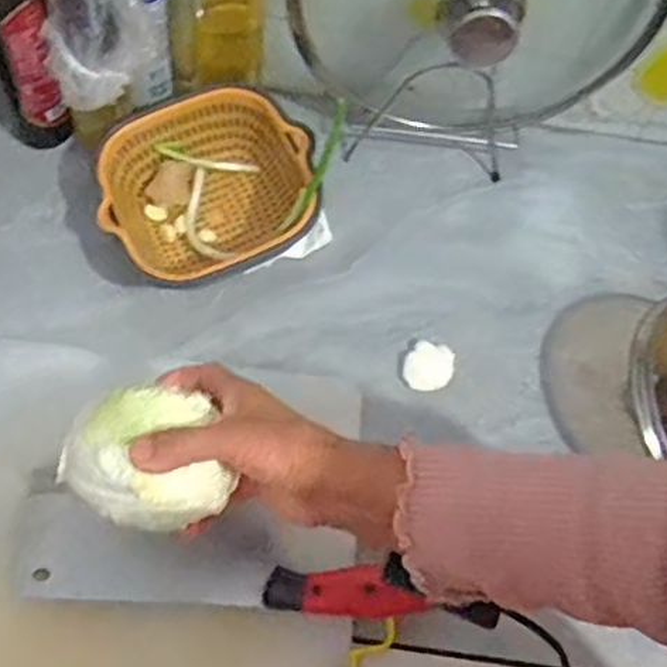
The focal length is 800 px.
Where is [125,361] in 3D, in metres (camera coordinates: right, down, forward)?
(-0.175, 0.023, 0.663)

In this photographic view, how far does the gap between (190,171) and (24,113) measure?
159mm

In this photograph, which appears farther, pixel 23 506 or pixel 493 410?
pixel 493 410

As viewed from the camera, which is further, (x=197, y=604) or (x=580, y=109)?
(x=580, y=109)

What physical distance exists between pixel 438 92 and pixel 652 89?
20.3 centimetres

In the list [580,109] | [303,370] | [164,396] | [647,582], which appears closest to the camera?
[647,582]

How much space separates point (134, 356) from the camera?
0.669 meters

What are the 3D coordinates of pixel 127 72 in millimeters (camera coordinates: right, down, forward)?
(-169, -214, 627)

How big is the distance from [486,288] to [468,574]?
1.144 ft

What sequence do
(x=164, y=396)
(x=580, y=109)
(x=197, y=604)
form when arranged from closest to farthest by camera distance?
(x=164, y=396), (x=197, y=604), (x=580, y=109)

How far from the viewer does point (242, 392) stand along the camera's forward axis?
50.8 cm

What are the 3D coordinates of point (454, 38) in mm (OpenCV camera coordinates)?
(98, -239, 638)

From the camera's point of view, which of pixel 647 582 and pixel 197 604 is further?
pixel 197 604

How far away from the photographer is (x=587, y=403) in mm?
723

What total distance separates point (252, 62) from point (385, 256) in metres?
0.217

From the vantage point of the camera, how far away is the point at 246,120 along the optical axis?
0.702 metres

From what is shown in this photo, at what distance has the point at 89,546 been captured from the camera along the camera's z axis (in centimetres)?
59.9

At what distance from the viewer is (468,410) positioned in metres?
0.699

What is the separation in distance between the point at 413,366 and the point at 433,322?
0.050 meters

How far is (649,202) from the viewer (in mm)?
822

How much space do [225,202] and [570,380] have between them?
344mm

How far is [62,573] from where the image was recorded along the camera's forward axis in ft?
1.933

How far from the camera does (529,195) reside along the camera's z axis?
0.796 meters
